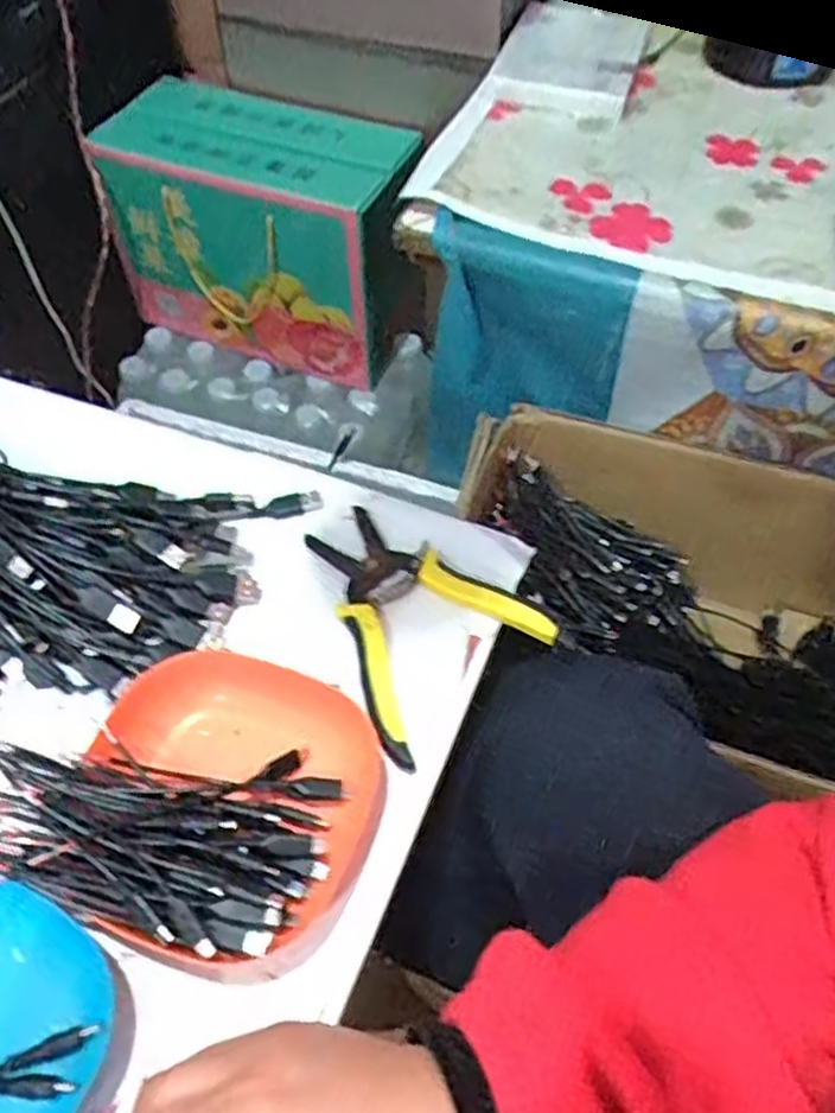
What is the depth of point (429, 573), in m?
0.476
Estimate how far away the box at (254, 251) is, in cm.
94.2
